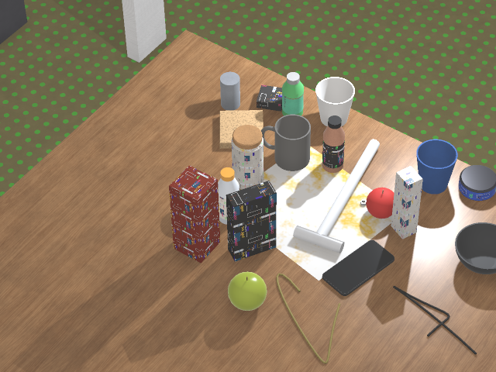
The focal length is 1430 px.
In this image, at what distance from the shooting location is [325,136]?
319.1 cm

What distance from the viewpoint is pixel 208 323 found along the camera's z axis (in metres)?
2.97

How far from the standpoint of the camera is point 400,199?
3.05 metres

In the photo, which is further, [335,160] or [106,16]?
[106,16]

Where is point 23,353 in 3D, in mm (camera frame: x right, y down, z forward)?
(-459, 342, 2929)

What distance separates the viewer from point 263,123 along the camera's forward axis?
334.0 centimetres

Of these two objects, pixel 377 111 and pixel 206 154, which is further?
pixel 377 111

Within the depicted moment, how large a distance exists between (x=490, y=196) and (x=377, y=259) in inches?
12.56

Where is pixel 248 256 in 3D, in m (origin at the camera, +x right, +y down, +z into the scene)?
(0.001, 0.151, 3.090)

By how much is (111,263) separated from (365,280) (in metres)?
0.55

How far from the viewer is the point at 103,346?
2937mm

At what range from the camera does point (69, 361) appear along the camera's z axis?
291.3cm

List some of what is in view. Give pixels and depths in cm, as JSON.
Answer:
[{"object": "bowl", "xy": [477, 247], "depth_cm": 309.6}]

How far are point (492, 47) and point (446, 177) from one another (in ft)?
5.84

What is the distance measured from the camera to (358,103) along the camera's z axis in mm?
4672

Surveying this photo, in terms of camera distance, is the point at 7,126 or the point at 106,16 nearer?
the point at 7,126

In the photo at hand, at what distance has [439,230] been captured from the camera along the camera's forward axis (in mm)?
3138

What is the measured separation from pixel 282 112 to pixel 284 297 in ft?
1.82
